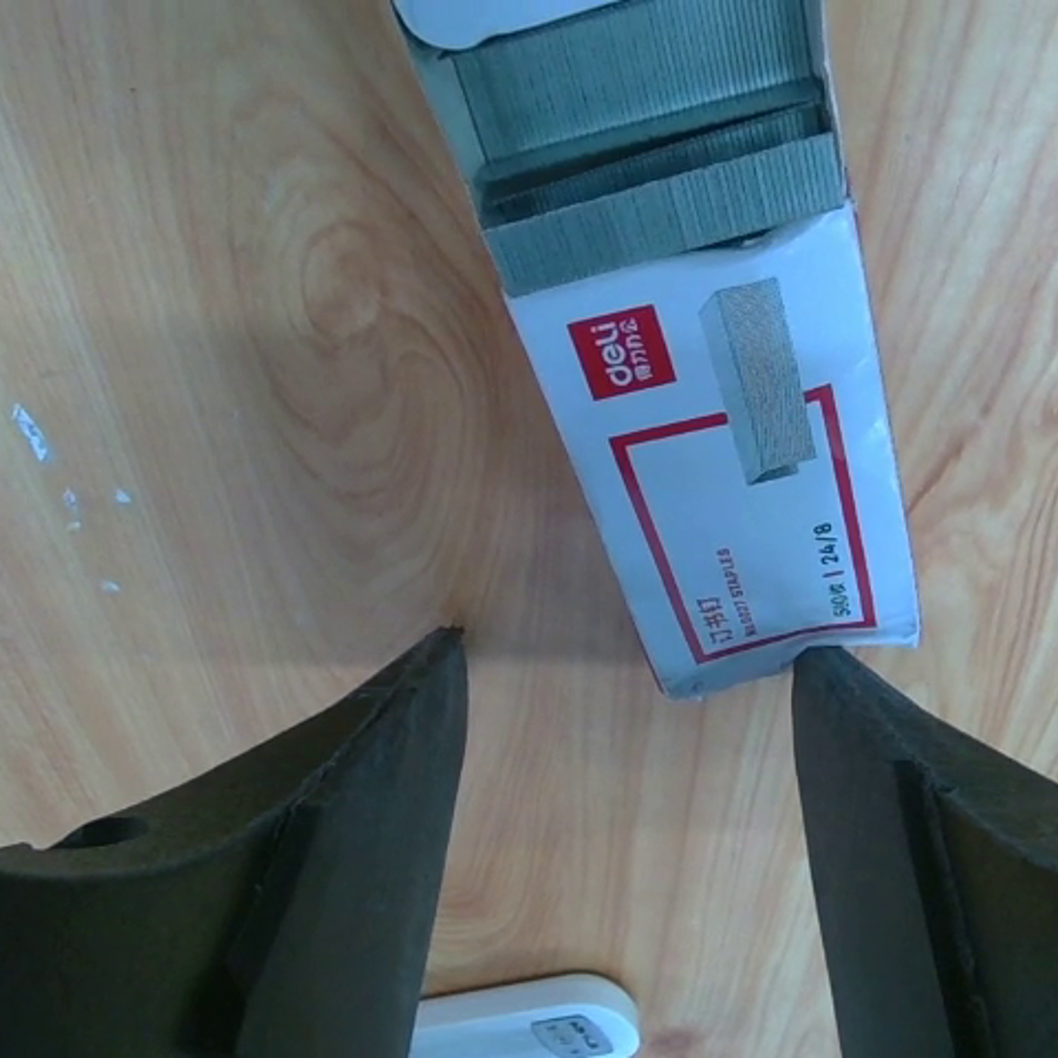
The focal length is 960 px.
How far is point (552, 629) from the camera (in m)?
0.149
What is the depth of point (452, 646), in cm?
13.3
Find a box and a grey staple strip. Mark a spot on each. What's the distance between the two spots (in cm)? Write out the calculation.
Box: at (635, 111), depth: about 9.1 cm
Grey staple strip: at (746, 318), depth: about 10.2 cm
Offset in the image plane: about 2.1 cm
Depth offset = 10.2 - 9.1 = 1.1 cm
Distance = sqrt(offset in the image plane^2 + depth offset^2) = sqrt(2.1^2 + 1.1^2) = 2.4 cm
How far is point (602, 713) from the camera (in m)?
0.161
